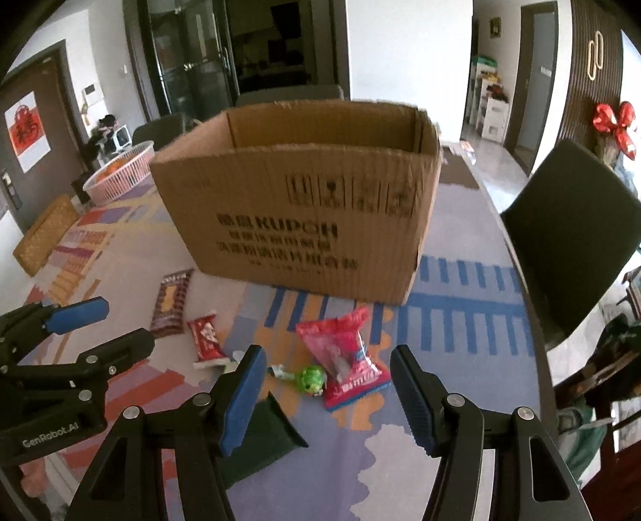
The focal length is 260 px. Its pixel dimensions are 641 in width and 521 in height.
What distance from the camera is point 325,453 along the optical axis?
0.500ft

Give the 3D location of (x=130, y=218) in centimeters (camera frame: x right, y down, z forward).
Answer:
(-39.6, -9.7, 42.6)

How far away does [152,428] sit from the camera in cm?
5.6

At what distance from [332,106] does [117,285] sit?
14.84 inches

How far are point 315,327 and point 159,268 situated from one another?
0.837 feet

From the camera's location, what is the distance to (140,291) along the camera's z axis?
283mm

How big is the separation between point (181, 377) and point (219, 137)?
27.0 centimetres

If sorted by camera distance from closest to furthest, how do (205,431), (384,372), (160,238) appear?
1. (205,431)
2. (384,372)
3. (160,238)

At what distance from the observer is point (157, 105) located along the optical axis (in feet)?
4.77

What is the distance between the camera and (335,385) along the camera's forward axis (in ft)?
0.57

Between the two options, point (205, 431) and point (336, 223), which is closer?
point (205, 431)

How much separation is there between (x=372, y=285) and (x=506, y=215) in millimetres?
698

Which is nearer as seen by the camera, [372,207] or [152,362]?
[372,207]

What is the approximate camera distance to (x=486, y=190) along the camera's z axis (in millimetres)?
377

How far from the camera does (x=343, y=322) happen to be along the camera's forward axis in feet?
0.61

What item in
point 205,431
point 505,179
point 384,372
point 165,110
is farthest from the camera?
point 505,179

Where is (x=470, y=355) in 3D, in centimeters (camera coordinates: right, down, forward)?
(13.6, 8.4, 19.3)

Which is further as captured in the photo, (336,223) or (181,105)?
(181,105)

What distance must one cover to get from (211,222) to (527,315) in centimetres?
33.4

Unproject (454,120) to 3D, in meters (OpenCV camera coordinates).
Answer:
(0.697, -0.761, 1.079)

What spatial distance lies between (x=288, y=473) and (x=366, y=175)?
214 millimetres

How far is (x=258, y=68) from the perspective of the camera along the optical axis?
2601 mm

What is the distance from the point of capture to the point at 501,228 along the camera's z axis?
0.999 ft
